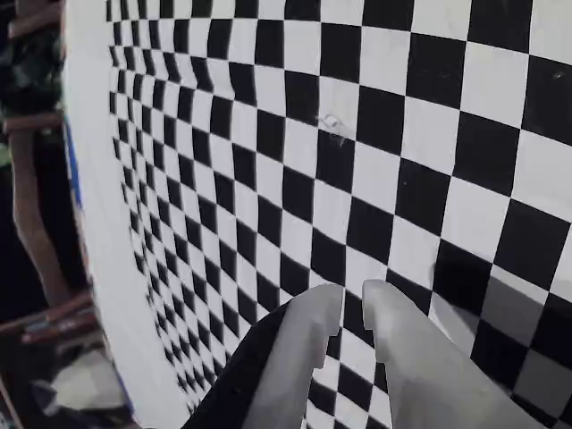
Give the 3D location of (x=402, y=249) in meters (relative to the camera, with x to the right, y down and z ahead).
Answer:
(0.028, 0.013, 0.165)

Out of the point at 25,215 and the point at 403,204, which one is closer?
the point at 403,204

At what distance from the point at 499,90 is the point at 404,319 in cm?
6.8

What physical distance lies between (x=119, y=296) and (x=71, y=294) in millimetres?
345

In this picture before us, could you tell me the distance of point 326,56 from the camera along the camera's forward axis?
16.9 cm

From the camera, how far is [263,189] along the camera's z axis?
22.3cm

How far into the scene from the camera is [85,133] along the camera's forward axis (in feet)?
1.551

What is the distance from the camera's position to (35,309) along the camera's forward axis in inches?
30.61

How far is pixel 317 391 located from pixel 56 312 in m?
0.722

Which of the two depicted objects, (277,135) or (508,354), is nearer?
(508,354)

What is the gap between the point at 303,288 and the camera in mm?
215

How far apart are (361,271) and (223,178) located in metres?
0.100

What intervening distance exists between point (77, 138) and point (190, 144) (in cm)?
32.7

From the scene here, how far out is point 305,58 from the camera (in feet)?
0.582

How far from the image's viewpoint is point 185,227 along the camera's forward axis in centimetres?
30.6

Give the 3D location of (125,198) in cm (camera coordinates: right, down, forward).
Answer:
(-17.3, -1.1, 40.4)

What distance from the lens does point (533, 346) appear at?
0.131 m

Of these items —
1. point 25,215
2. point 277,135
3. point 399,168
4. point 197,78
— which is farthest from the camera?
point 25,215

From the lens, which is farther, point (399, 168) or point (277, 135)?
point (277, 135)

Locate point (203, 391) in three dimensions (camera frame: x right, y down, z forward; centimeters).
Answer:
(-10.0, 15.2, 37.8)

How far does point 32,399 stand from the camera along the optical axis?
47.19 inches

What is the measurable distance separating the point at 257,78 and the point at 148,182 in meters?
0.170

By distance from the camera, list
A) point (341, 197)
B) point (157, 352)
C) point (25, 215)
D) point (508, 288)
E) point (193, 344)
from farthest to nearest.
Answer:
point (25, 215)
point (157, 352)
point (193, 344)
point (341, 197)
point (508, 288)
